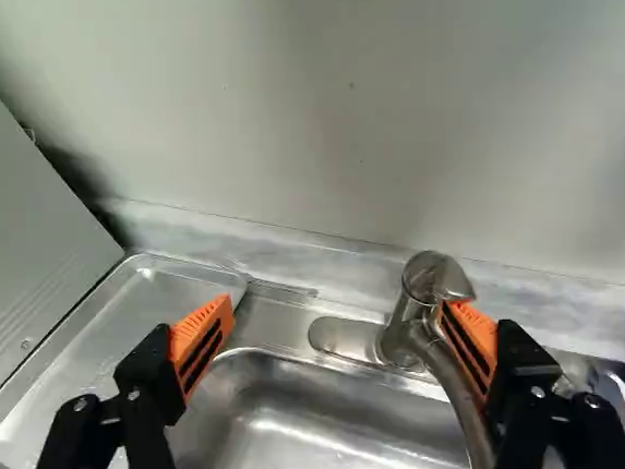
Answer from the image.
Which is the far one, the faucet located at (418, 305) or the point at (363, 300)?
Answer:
the point at (363, 300)
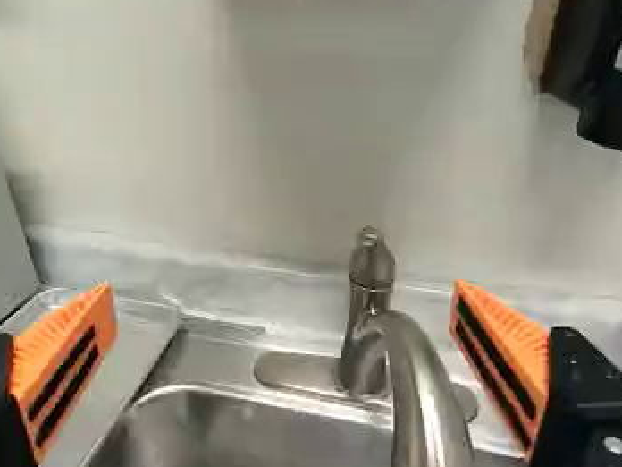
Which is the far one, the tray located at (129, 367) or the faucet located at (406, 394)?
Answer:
the tray
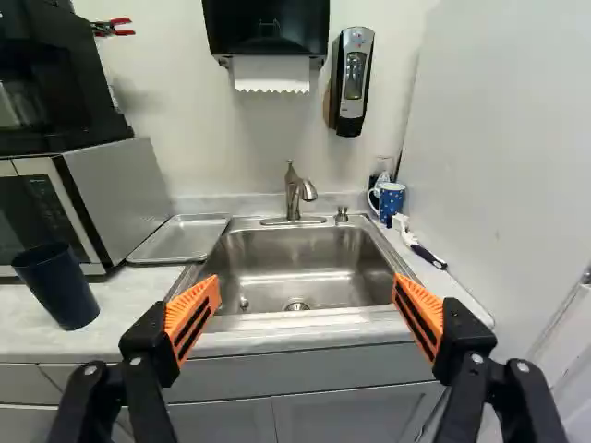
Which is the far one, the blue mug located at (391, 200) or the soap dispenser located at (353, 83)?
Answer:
the blue mug
